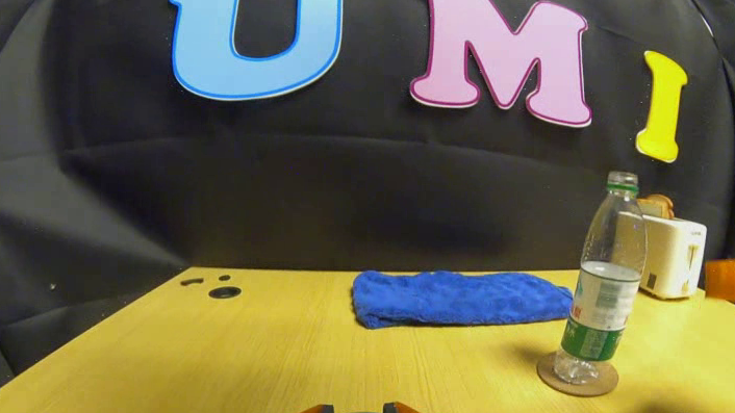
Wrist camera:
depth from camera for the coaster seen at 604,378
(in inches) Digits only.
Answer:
9
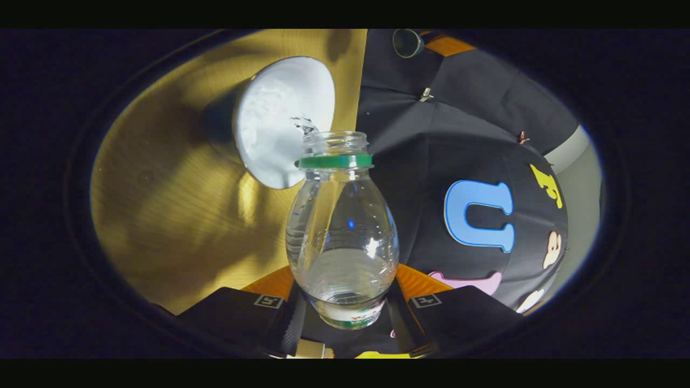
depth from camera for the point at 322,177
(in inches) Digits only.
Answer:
3
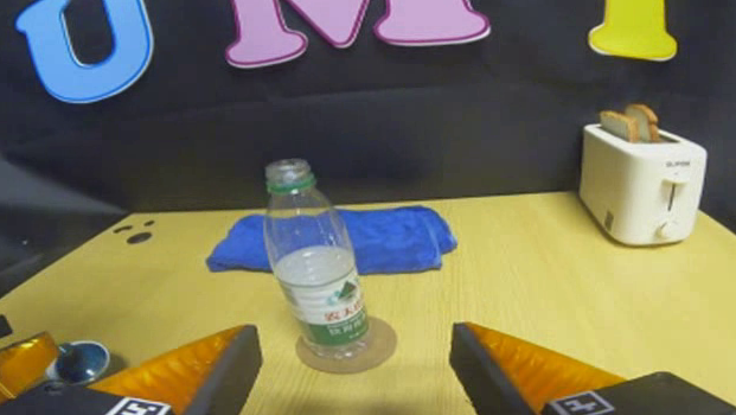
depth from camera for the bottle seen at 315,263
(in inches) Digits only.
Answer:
11
